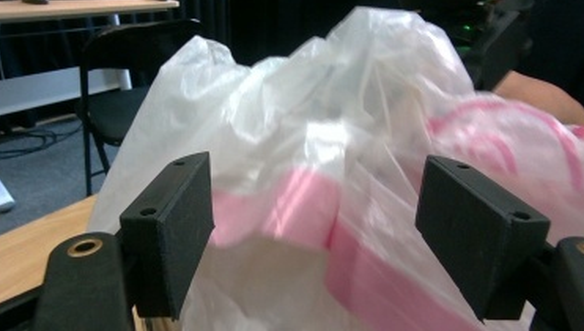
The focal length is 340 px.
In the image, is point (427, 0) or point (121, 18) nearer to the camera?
point (427, 0)

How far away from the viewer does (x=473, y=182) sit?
0.281 ft

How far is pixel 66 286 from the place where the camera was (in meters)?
0.056

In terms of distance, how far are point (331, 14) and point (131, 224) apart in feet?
6.436

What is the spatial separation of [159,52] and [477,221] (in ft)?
3.782

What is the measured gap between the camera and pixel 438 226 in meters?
0.095

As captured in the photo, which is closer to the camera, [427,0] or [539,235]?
[539,235]

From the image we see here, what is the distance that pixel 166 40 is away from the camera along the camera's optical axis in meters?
1.046

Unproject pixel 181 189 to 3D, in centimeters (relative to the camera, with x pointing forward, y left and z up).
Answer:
(8.0, 2.6, -0.6)

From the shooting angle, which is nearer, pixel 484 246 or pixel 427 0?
pixel 484 246

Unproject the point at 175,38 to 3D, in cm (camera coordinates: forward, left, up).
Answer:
(106.3, 36.6, 39.8)

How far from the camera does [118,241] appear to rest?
0.068m

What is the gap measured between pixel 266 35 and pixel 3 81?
140.0cm

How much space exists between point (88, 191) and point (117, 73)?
2.083ft

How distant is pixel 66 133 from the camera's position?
1.906 m

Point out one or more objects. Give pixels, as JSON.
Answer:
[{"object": "plastic bag", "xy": [321, 183]}]

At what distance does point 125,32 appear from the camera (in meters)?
0.948

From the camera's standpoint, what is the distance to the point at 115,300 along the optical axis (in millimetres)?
54
